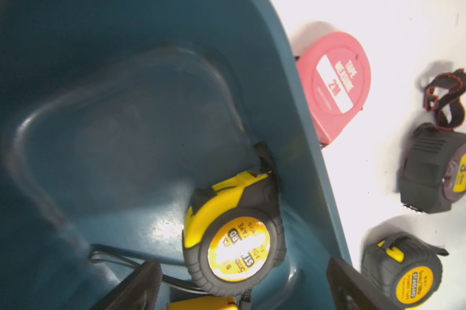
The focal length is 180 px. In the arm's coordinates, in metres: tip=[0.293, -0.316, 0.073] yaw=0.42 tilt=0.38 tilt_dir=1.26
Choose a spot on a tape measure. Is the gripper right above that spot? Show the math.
Tape measure: at (233, 231)
Spot straight below the gripper: (221, 233)
Offset right in the image ≈ 0.008 m
Offset up in the image ≈ 0.000 m
Image right, in the arm's axes = (cos(yaw), sin(yaw)) = (cos(0.42), sin(0.42)) = (0.913, 0.408)
Image up, in the arm's axes = (-sin(yaw), cos(yaw)) = (-0.408, 0.913)
Move = offset right × image right + offset up × image up = 0.008 × (0.913, 0.408) + 0.000 × (-0.408, 0.913) = (0.007, 0.003) m
Target = tip + move = (0.293, -0.316) + (0.007, 0.003) = (0.300, -0.313) m
Length of the move = √(0.007² + 0.003²) = 0.008 m
Lined up (within 0.02 m)? 0.008 < 0.02, so yes
